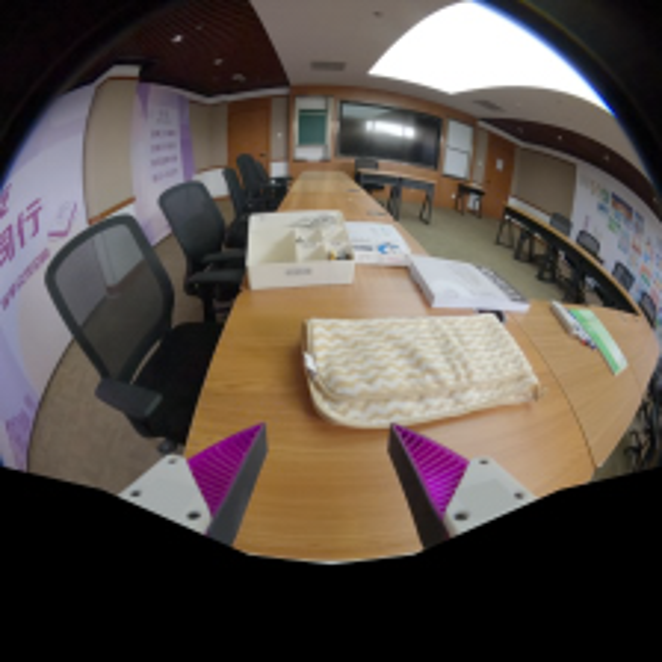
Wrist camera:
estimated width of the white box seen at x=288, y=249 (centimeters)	21.9
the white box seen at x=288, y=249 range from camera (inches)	21.8
